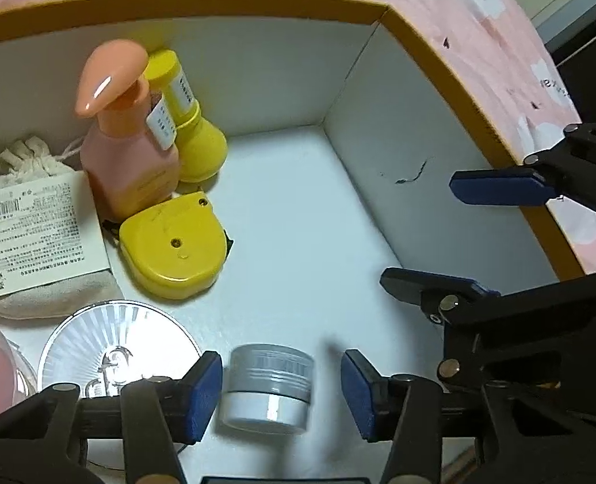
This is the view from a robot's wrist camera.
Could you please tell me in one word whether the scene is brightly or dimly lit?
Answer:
Brightly
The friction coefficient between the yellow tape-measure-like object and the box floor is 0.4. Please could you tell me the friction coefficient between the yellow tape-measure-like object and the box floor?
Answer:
The friction coefficient between them is 0.4.
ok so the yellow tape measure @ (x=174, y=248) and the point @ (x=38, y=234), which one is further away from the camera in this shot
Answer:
yellow tape measure
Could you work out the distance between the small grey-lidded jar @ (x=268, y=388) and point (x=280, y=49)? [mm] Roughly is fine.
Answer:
179
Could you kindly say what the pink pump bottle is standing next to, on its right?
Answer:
A yellow bottle
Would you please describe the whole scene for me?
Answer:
The view looks down into a white-walled box with a brown rim, holding several small items such as pump and squeeze bottles, a yellow tape-measure-like object, a cloth pouch and a round shiny silver object. Dark gripper fingers reach in from the bottom and right, with a small jar between two of them. A pink patterned fabric is visible outside the box.
